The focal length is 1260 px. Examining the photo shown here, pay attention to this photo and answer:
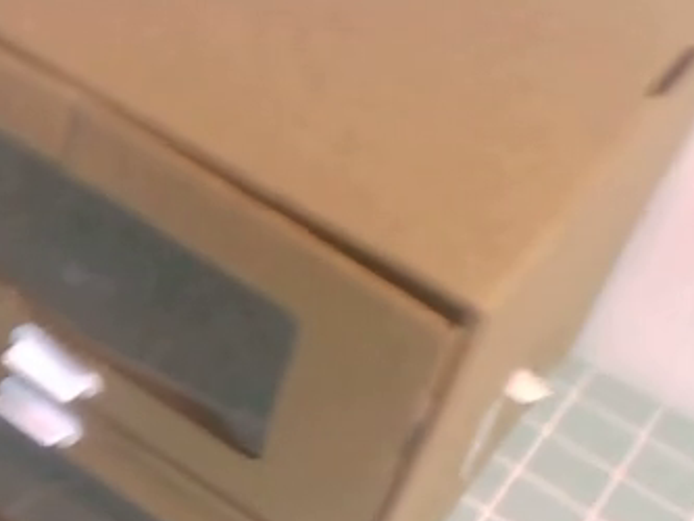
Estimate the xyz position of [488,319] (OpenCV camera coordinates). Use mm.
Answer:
(42, 18, 376)

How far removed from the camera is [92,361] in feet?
1.542

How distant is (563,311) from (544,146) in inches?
7.11

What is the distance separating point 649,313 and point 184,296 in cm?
41.5

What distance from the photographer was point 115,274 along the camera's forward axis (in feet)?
1.455

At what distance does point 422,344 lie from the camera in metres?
0.381

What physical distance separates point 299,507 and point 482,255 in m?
0.124

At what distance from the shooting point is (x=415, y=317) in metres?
0.379

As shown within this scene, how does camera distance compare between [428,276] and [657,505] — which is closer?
[428,276]

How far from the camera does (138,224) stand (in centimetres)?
42.8

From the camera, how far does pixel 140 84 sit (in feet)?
1.349

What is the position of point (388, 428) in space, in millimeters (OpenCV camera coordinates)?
(14, 54, 405)

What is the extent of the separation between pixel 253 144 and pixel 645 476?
44.1 centimetres

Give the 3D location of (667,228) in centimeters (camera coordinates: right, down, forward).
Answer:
(18.5, -1.8, 73.3)

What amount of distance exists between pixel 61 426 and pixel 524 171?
210mm

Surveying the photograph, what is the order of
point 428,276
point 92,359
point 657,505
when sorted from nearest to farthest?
1. point 428,276
2. point 92,359
3. point 657,505

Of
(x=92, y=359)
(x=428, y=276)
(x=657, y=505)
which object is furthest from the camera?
(x=657, y=505)

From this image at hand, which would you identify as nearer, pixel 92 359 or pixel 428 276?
pixel 428 276

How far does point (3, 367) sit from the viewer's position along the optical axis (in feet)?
1.632

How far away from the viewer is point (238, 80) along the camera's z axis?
42.5 cm

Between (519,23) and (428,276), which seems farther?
(519,23)

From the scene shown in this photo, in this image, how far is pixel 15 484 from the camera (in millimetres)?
540

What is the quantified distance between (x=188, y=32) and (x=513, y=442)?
1.288ft
